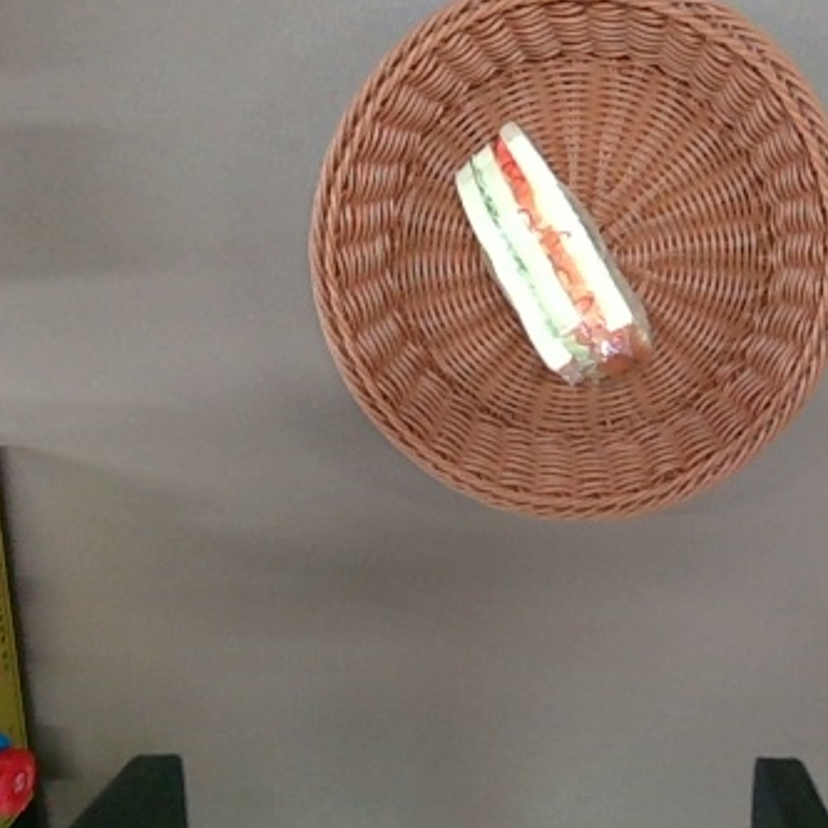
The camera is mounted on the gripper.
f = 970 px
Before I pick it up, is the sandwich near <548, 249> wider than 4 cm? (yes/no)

Yes

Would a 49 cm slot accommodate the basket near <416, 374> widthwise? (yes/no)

Yes

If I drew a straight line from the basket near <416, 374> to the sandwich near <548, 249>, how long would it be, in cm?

13.2

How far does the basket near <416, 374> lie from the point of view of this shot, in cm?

57.1

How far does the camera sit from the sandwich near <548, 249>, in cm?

47.9

